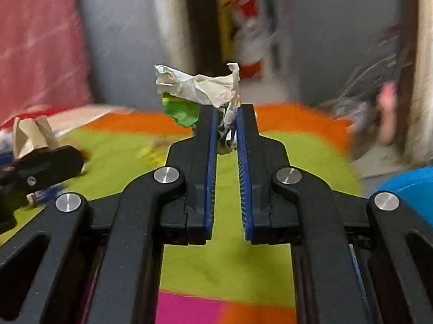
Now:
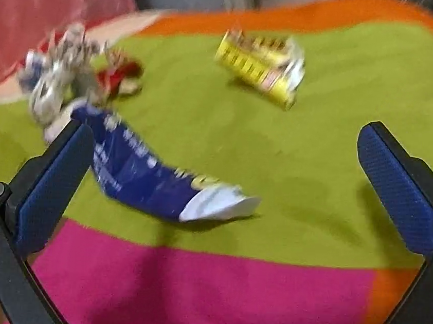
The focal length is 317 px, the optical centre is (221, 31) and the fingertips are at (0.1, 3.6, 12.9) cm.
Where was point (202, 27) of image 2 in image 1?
[141, 129]
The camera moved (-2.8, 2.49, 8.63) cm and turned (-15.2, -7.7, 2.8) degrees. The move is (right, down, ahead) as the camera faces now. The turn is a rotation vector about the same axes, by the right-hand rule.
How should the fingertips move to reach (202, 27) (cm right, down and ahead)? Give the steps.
In image 1: (141, 129)
Lens distortion: too large to triangulate
Depth by eye ≈ 33.9 cm
Right of the camera = (x − centre x) × depth ÷ focal length = (202 − 221) × 33.9 ÷ 317 = -2.0 cm
Down from the camera = (y − centre y) × depth ÷ focal length = (27 − 31) × 33.9 ÷ 317 = -0.4 cm
Offset = (right, down, depth) − fingertips = (-2.0, -0.4, 33.9) − (0.1, 3.6, 12.9) = (-2.1, -4.0, 21.0) cm
Between the fingers? no
